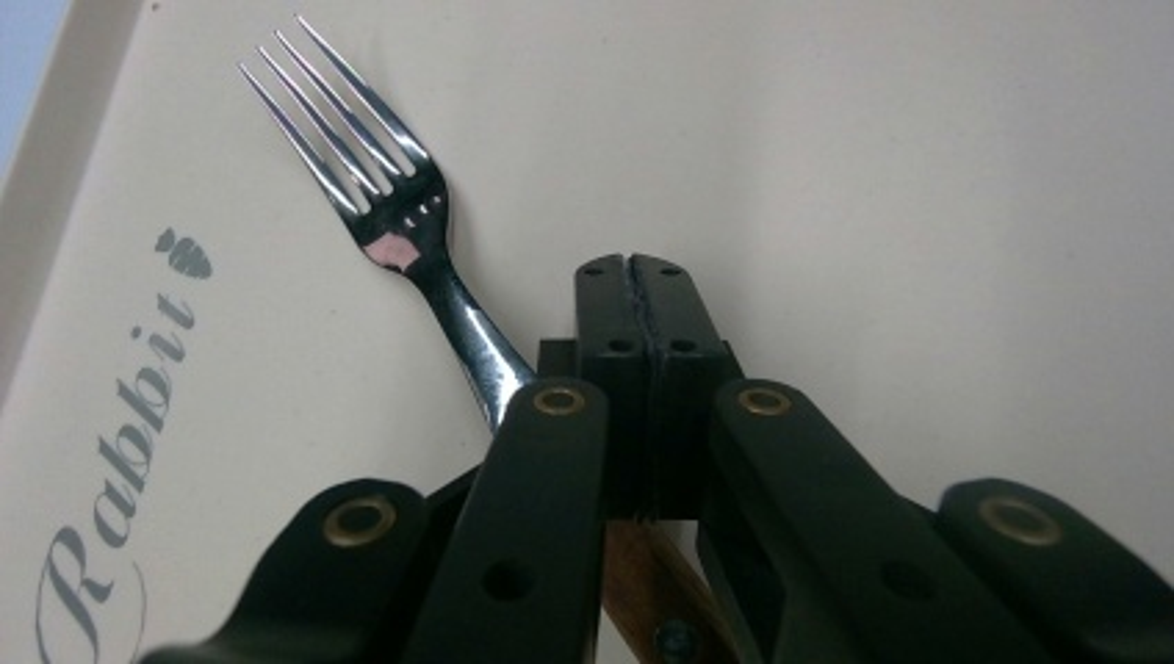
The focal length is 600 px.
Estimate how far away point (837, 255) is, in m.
0.105
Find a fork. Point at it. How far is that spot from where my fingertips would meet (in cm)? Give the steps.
Where the fingertips would meet: at (640, 342), depth: about 11.2 cm
Fork: at (397, 211), depth: about 12.9 cm
Forward = object depth - fingertip depth = 12.9 - 11.2 = 1.7 cm
Right of the fingertips: about -5.1 cm
Down from the fingertips: about -2.8 cm
Straight-line distance = sqrt(forward^2 + right^2 + down^2) = sqrt(1.7^2 + (-5.1)^2 + (-2.8)^2) = 6.1 cm
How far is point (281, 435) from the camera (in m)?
0.125
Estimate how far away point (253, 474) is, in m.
0.125
